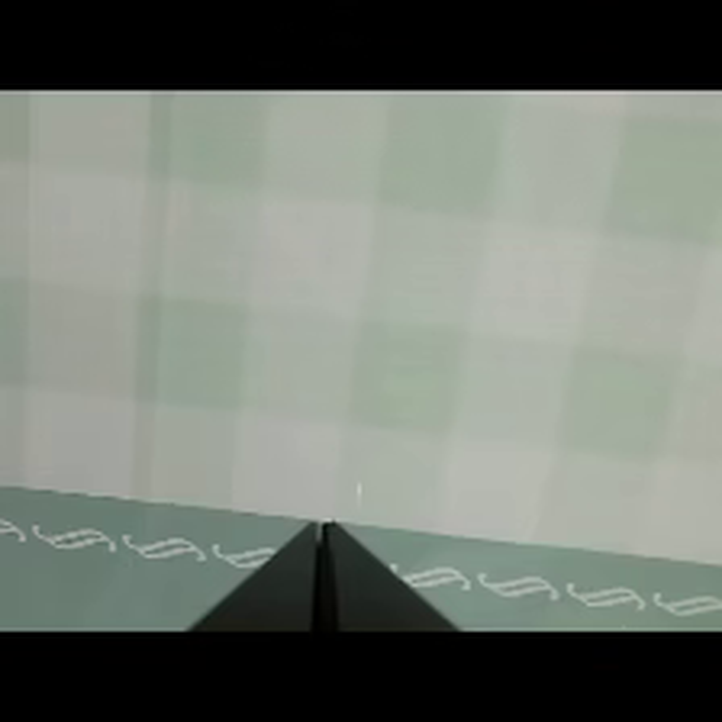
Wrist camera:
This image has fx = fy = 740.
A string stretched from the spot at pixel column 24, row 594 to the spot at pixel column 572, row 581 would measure 0.222 m.
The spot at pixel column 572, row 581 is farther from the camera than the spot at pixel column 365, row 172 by 0.042 m.
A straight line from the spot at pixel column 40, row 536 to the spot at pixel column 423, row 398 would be 0.161 m long.
